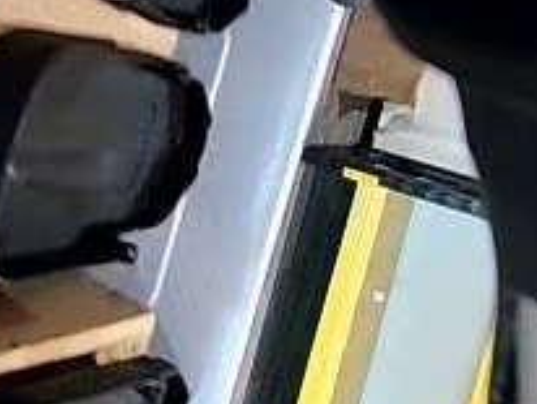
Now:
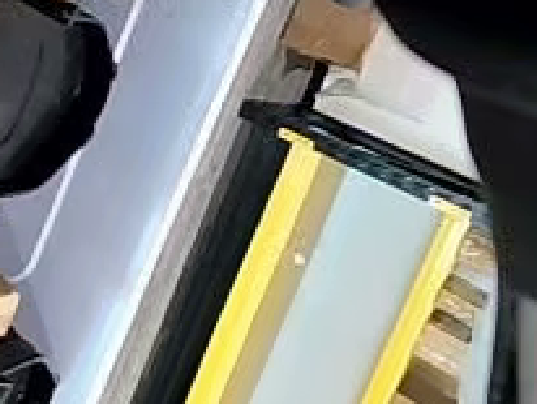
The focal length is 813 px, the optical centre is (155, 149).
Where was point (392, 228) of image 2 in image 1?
[466, 254]
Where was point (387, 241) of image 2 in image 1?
[462, 268]
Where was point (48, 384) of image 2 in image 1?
[183, 397]
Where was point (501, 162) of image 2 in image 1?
on the gripper
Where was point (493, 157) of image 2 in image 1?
on the gripper
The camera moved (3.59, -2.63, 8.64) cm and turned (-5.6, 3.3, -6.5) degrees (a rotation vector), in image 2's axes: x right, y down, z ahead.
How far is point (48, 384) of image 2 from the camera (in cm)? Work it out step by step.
Match in image 1: (183, 397)
Lens distortion: small
With the camera's turn undone = (183, 397) rotated by (5.6, -3.3, 6.5) degrees = (113, 312)
Parallax in y = 312 - 384 = -72 px
Pixels from centre = 312 - 149 = 163 px
Depth = (focal length · move down - pixels from centre · move ahead) / parallax = (813 · (-2.63) - 163 · 8.64) / (-72) = (-2138.19 - 1408.32) / (-72) = -3546.51 / (-72) = 49.3 cm
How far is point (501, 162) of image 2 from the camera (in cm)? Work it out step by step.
Match in image 1: it moves with the camera, so can't triangulate
Depth ≈ 6.6 cm
